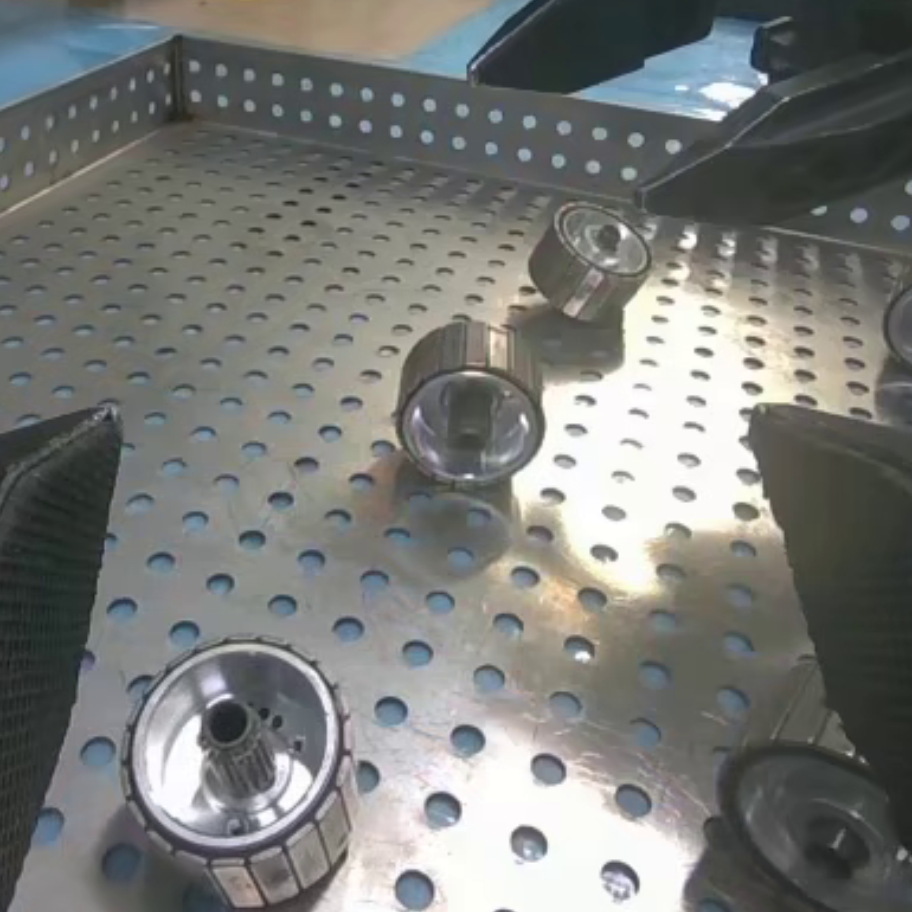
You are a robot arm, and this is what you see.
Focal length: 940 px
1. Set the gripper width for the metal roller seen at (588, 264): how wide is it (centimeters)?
About 3.3 centimeters.
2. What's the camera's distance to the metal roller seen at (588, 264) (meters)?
About 0.293 meters.
